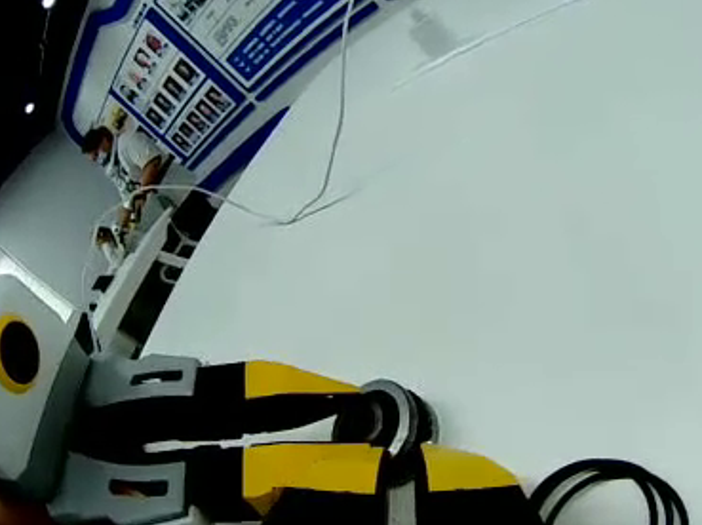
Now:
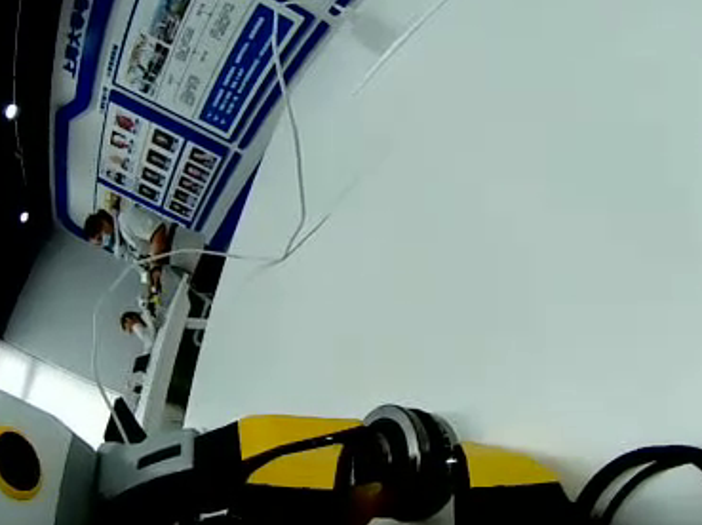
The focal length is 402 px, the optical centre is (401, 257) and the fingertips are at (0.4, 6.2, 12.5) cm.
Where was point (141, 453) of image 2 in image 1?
[138, 370]
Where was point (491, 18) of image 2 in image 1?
[551, 66]
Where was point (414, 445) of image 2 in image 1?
[406, 420]
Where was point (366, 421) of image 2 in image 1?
[363, 388]
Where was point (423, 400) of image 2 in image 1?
[410, 379]
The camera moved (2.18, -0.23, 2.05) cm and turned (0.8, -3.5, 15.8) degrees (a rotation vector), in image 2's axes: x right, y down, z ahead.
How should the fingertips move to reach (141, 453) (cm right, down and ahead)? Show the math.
Same point in image 1: (138, 370)
Lens distortion: too large to triangulate
Depth by eye ≈ 13.2 cm
Right of the camera ≈ -11.2 cm
Down from the camera ≈ 8.5 cm
From the fingertips = (right, down, depth) − fingertips = (-11.2, 8.5, 13.2) − (0.4, 6.2, 12.5) = (-11.6, 2.3, 0.7) cm
Between the fingers? no
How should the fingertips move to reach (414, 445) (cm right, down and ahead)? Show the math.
Same point in image 1: (406, 420)
Lens distortion: significant, but it mostly cancels in the depth
With the camera's turn undone = (406, 420) rotated by (-0.8, 3.5, -15.8) degrees = (476, 416)
Disparity in x = 476 − 414 = 62 px
Pixels from centre = 476 − 401 = 75 px
Depth = (focal length × move right − pixels from centre × move ahead) / disparity = (402 × 2.18 − 75 × 2.05) / 62 = (876.36 − 153.75) / 62 = 722.61 / 62 = 11.7 cm
Right of the camera ≈ 0.4 cm
Down from the camera ≈ 6.0 cm
From the fingertips = (right, down, depth) − fingertips = (0.4, 6.0, 11.7) − (0.4, 6.2, 12.5) = (0.0, -0.2, -0.8) cm
Between the fingers? yes
